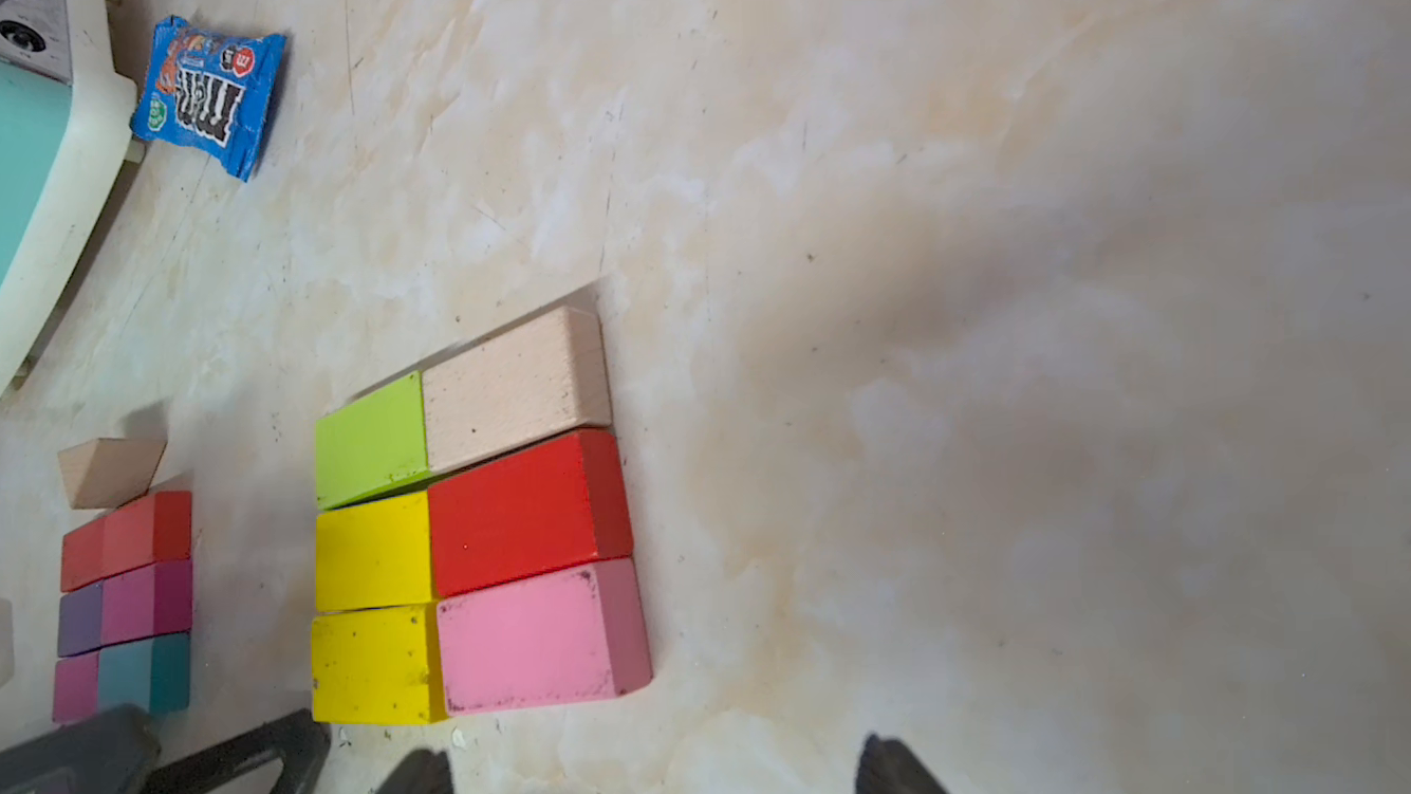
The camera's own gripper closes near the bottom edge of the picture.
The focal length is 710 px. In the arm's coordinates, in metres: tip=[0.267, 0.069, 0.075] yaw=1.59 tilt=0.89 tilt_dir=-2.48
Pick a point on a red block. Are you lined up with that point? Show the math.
Red block: pixel (531, 515)
Going straight down, the gripper lands at: (845, 698)
Offset right in the image: about -0.077 m
Offset up in the image: about 0.035 m
Image right, in the arm's axes = (cos(yaw), sin(yaw)) = (cos(1.59), sin(1.59)) = (-0.019, 1.000)
Image up, in the arm's axes = (-sin(yaw), cos(yaw)) = (-1.000, -0.019)
Move = offset right * image right + offset up * image up = -0.077 * (-0.019, 1.000) + 0.035 * (-1.000, -0.019) = (-0.034, -0.078) m
Target = tip + move = (0.267, 0.069) + (-0.034, -0.078) = (0.233, -0.009) m
Length of the move = sqrt((-0.034)^2 + (-0.078)^2) = 0.085 m
Lined up (within 0.02 m)? 0.085 >= 0.02, so no
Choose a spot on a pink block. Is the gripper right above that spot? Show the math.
Pink block: pixel (544, 638)
Going straight down, the gripper lands at: (845, 698)
Offset right in the image: about -0.071 m
Offset up in the image: about 0.007 m
Image right, in the arm's axes = (cos(yaw), sin(yaw)) = (cos(1.59), sin(1.59)) = (-0.019, 1.000)
Image up, in the arm's axes = (-sin(yaw), cos(yaw)) = (-1.000, -0.019)
Move = offset right * image right + offset up * image up = -0.071 * (-0.019, 1.000) + 0.007 * (-1.000, -0.019) = (-0.006, -0.071) m
Target = tip + move = (0.267, 0.069) + (-0.006, -0.071) = (0.261, -0.002) m
Length of the move = sqrt((-0.006)^2 + (-0.071)^2) = 0.071 m
Lined up (within 0.02 m)? 0.071 >= 0.02, so no
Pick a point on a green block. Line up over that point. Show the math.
Green block: pixel (369, 436)
Going straight down, the gripper lands at: (845, 698)
Offset right in the image: about -0.152 m
Offset up in the image: about 0.060 m
Image right, in the arm's axes = (cos(yaw), sin(yaw)) = (cos(1.59), sin(1.59)) = (-0.019, 1.000)
Image up, in the arm's axes = (-sin(yaw), cos(yaw)) = (-1.000, -0.019)
Move = offset right * image right + offset up * image up = -0.152 * (-0.019, 1.000) + 0.060 * (-1.000, -0.019) = (-0.057, -0.153) m
Target = tip + move = (0.267, 0.069) + (-0.057, -0.153) = (0.210, -0.084) m
Length of the move = sqrt((-0.057)^2 + (-0.153)^2) = 0.163 m
Lined up before moving (within 0.02 m)? 0.163 >= 0.02, so no
